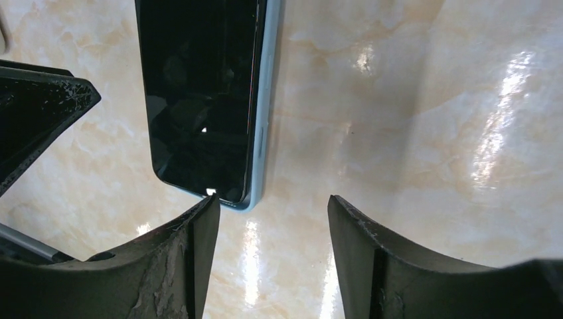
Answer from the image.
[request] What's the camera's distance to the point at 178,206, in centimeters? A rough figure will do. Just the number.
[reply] 23
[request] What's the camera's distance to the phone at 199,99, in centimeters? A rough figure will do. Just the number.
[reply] 17
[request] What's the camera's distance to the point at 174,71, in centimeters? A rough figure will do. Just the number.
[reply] 16
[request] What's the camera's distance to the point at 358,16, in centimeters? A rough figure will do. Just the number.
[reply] 14
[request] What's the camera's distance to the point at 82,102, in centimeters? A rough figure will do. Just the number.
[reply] 14
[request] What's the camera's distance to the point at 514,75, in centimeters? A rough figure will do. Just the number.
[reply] 12
